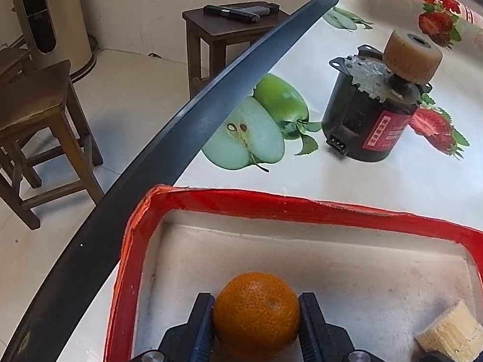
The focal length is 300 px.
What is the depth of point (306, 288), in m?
0.140
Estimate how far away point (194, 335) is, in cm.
9.1
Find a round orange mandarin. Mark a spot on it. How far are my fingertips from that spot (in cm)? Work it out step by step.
Where the fingertips would meet: pixel (254, 302), depth ~ 13.1 cm
Round orange mandarin: pixel (257, 316), depth ~ 10.2 cm
Ahead = object depth - fingertip depth = 10.2 - 13.1 = -2.9 cm
Right of the fingertips ~ 0.1 cm
Down from the fingertips ~ -0.3 cm
Total distance = sqrt(ahead**2 + right**2 + down**2) = sqrt((-2.9)**2 + 0.1**2 + (-0.3)**2) = 2.9 cm
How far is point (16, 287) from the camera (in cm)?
80.6
